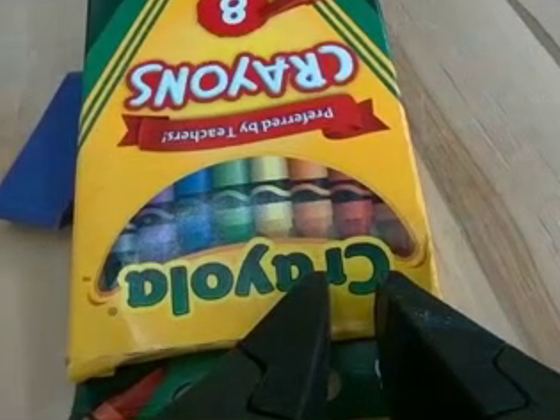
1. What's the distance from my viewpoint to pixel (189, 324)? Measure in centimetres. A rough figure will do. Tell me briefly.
Its depth is about 10 centimetres.
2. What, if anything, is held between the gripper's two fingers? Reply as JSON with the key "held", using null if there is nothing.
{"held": null}
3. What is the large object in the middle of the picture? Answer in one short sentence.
It is a box of Crayola crayons.
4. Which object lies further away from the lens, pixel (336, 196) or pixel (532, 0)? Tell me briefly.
Pixel (532, 0) is the more distant one.
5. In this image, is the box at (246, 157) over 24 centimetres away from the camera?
no
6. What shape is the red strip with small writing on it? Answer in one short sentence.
It is shaped like a curved ribbon banner with notched ends.
